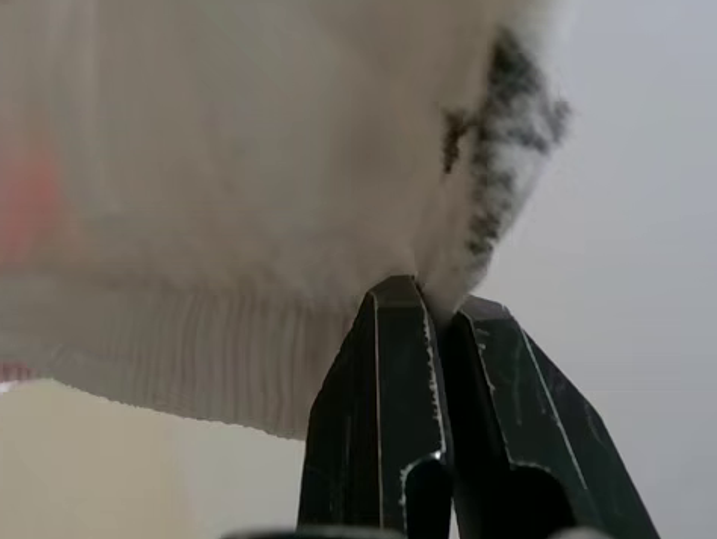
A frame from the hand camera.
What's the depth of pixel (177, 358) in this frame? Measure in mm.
It's roughly 120mm from the lens.
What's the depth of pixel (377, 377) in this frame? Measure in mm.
It's roughly 66mm from the lens.
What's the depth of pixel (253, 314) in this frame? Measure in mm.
It's roughly 113mm from the lens.
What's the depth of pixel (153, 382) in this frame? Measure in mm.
It's roughly 123mm from the lens.
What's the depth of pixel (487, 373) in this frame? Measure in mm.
It's roughly 67mm from the lens.
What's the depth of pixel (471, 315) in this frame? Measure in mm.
It's roughly 74mm from the lens.
